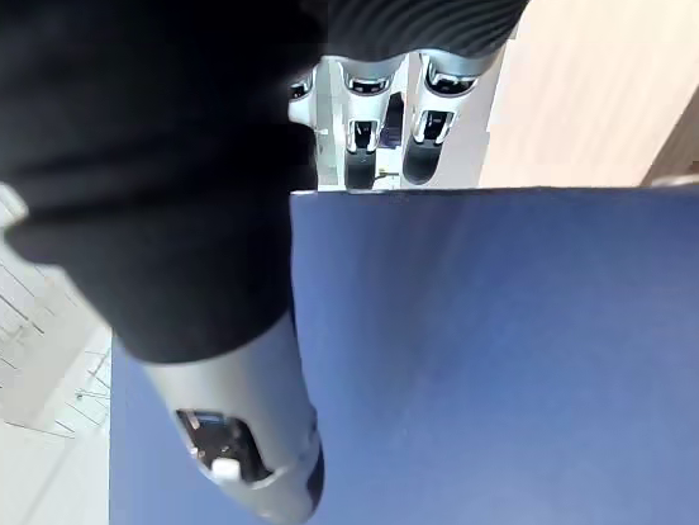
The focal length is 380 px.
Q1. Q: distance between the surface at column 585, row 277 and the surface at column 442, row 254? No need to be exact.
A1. 4 cm

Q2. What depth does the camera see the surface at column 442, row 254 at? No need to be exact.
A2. 13 cm

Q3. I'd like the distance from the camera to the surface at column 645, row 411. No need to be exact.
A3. 11 cm

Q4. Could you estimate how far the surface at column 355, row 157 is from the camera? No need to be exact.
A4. 19 cm

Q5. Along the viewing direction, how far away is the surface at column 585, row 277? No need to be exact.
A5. 12 cm

